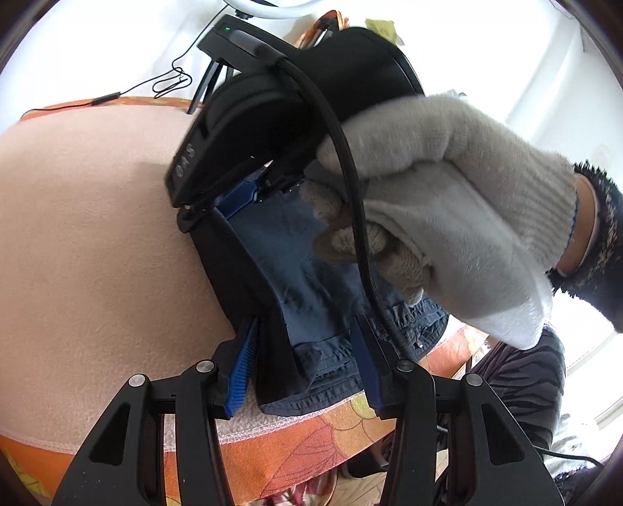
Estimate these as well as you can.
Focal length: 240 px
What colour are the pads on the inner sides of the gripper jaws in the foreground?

Blue

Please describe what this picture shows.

A gloved hand holds a black device with a cable over a dark folded garment, which lies on a pale cloth above an orange patterned covering, while black gripper jaws with blue pads appear in the foreground.

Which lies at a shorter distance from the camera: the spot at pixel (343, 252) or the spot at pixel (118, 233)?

I'd say the spot at pixel (343, 252).

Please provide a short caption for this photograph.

A dark garment being handled with grippers on a cloth-covered table.

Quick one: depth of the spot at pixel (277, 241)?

The spot at pixel (277, 241) sits about 204 millimeters away.

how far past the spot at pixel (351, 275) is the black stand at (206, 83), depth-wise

108 millimeters more distance.

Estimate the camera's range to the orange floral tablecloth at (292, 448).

Maybe 107 millimeters.

